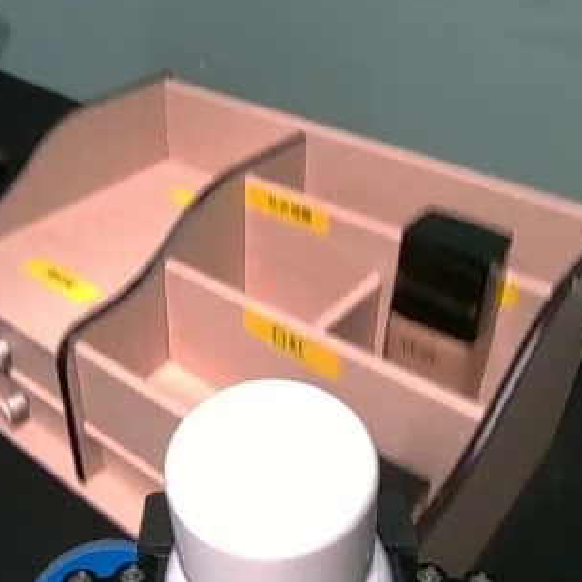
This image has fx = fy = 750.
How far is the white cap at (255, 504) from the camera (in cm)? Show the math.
Real size ≈ 3.2 cm
Edges: (170, 504), (373, 504)
Apparent size = 373 - 170 = 203 px
Depth = focal length × real size / apparent size = 750 × 3.2 / 203 = 11.8 cm
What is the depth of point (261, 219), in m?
0.379
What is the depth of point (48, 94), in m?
0.822
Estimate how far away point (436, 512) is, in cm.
24.0
